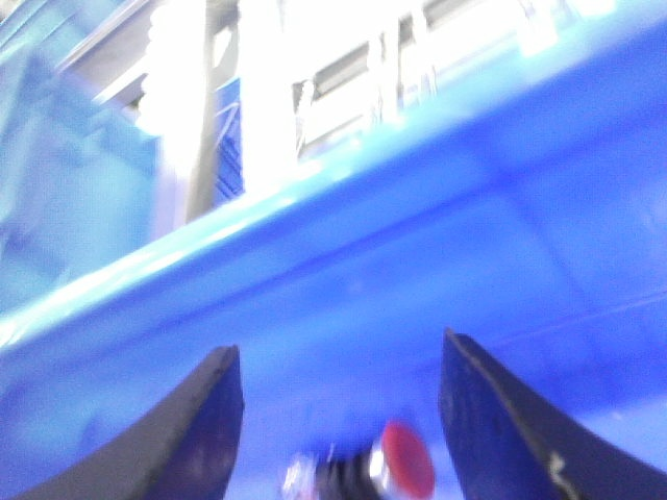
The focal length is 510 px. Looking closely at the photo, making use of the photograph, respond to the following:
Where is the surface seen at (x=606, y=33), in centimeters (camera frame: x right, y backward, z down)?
(7.0, -13.1, -5.2)

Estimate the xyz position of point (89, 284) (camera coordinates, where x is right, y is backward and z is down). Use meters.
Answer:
(-0.100, -0.215, 0.019)

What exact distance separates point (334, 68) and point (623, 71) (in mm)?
456

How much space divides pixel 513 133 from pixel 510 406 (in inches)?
3.59

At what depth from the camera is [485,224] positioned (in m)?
0.186

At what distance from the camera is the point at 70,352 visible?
0.834 feet

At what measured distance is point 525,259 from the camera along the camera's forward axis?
209mm

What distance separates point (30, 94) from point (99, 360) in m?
0.267

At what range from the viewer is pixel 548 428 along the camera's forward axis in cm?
7.7

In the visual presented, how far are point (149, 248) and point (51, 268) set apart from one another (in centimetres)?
21.8

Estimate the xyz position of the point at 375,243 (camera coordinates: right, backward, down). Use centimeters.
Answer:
(1.7, -19.2, 0.2)

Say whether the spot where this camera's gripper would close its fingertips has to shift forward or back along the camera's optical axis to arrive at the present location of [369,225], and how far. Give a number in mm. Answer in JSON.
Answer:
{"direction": "forward", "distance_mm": 66}

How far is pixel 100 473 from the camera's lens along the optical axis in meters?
0.068

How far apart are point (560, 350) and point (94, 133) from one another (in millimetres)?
414

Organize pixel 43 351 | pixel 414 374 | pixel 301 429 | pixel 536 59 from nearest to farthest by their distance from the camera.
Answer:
pixel 536 59
pixel 43 351
pixel 414 374
pixel 301 429

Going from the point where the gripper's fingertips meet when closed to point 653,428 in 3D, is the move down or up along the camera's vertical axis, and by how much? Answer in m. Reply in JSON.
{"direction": "down", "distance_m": 0.050}

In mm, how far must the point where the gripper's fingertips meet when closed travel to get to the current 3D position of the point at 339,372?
194

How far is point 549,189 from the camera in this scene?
0.564 feet

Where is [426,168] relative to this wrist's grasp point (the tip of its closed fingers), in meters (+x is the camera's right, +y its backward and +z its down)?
(0.027, -0.043, -0.054)

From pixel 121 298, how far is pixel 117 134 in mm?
322

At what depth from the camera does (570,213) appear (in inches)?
7.24

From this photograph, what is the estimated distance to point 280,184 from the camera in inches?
6.94

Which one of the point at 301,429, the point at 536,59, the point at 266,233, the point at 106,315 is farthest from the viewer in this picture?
the point at 301,429

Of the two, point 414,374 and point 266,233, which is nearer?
point 266,233

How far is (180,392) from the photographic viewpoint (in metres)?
0.091

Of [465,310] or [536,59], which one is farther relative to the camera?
[465,310]
